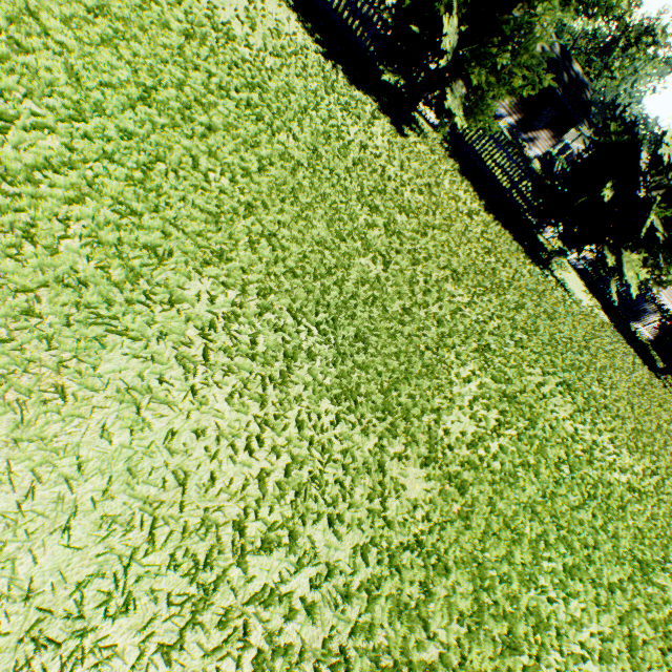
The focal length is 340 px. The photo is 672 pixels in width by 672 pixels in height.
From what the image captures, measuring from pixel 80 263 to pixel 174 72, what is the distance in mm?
3231

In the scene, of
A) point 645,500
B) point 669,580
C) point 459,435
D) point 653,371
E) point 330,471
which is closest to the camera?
point 330,471

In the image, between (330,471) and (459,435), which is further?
(459,435)

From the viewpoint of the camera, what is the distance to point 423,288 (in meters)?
5.42

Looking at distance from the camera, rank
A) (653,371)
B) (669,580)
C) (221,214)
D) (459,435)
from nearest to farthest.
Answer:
(221,214)
(459,435)
(669,580)
(653,371)

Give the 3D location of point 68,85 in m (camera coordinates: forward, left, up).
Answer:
(3.09, 2.46, 2.30)

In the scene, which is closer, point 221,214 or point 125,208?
point 125,208

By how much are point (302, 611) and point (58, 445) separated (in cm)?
184

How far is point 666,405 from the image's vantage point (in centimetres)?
1299

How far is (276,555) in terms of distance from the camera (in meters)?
2.31

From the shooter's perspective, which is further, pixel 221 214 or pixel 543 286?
pixel 543 286

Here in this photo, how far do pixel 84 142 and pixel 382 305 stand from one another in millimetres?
3466

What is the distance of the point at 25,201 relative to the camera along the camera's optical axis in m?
2.37

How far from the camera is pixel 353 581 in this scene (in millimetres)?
2539

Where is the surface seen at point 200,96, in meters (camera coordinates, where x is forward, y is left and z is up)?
(4.34, 1.75, 3.10)

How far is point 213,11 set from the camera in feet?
18.9

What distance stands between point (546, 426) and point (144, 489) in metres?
6.18

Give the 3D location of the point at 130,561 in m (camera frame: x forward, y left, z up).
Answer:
(1.83, 1.12, -1.22)

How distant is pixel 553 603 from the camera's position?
3760 millimetres

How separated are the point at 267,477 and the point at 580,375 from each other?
8652 millimetres

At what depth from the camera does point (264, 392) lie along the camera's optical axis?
9.32 ft

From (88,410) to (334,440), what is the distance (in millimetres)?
1866

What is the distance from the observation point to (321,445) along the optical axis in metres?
2.93
